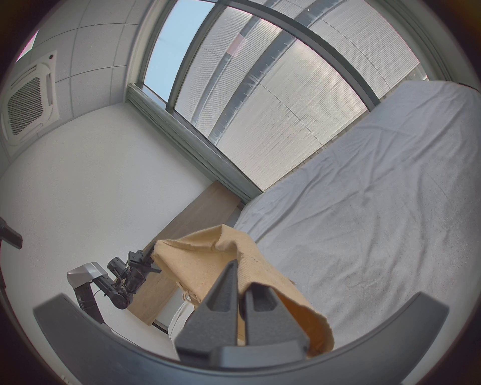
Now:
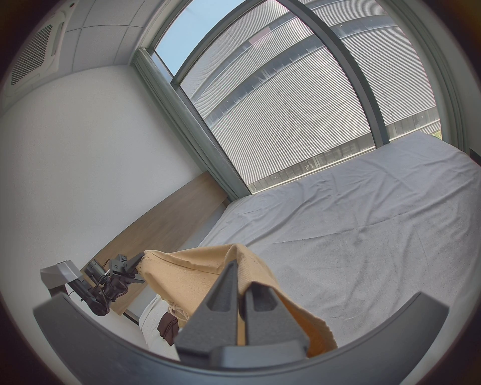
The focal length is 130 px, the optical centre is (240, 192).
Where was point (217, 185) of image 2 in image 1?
[228, 191]
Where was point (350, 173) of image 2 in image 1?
[348, 143]
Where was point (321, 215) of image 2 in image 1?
[326, 189]
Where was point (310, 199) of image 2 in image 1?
[314, 179]
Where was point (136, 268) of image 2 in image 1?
[150, 257]
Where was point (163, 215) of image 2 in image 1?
[182, 226]
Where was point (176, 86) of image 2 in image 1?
[171, 110]
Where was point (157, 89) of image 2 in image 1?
[155, 117]
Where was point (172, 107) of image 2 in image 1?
[173, 130]
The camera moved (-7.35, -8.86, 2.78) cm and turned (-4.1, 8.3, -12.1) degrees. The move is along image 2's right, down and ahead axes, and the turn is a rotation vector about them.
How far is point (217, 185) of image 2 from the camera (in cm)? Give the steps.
Same point in image 1: (228, 191)
Lens distortion: small
Without the rotation = (228, 191) rotated by (4.1, -8.3, 12.1) degrees = (210, 177)
Parallax in y = 177 − 185 = -8 px, too small to triangulate
Depth ≈ 149.1 cm
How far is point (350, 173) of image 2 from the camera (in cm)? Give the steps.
Same point in image 1: (348, 143)
Lens distortion: too large to triangulate
Depth ≈ 65.2 cm
